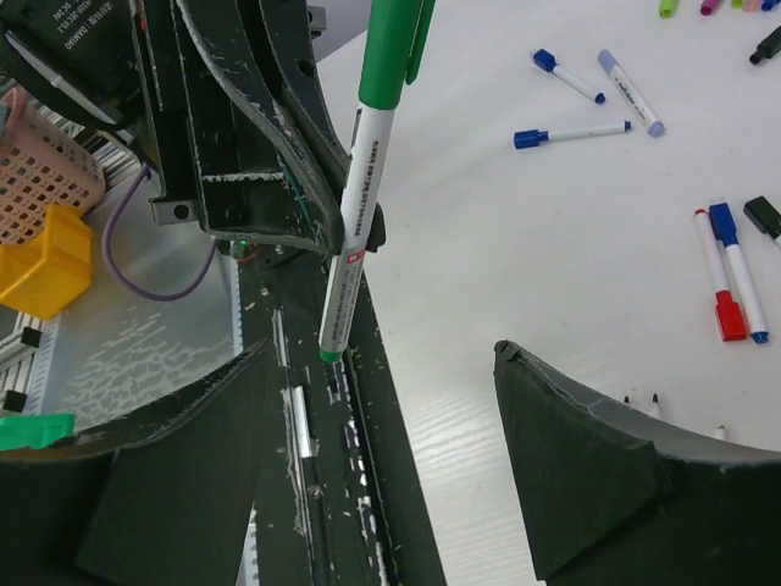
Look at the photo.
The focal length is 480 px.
<question>is it lined up with the green cap @ <399, 23> within 0.05m or not
True or false?</question>
<answer>false</answer>
<question>Relative to the hand, does the black cap @ <760, 210> fall on the left or right? Answer in a sentence.</question>
<answer>Horizontally, the black cap @ <760, 210> is offset from the gripper to the right.</answer>
<question>Tell me which way, left or right, the TCP should go for the red cap @ <734, 329>. Answer in a sentence.</question>
<answer>With respect to the fingers, the red cap @ <734, 329> is located on the right.</answer>
<question>How much reach is still needed along the approach axis to get level with the red cap @ <734, 329>? Answer in a sentence.</question>
<answer>In the gripper's forward direction, the gap from the tips to the red cap @ <734, 329> measures 0.10m.</answer>
